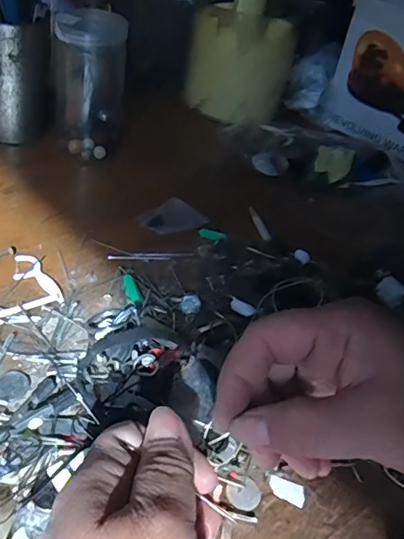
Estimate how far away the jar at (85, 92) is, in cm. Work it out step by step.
Edges: (93, 8), (84, 159)
Actual size ≈ 14.4 cm
Size in the image = √((93 − 84)² + (159 − 8)²) = 151 px
Focal length ≈ 500 px
Distance = focal length × actual size ÷ size in the image = 500 × 14.4 ÷ 151 = 47.7 cm
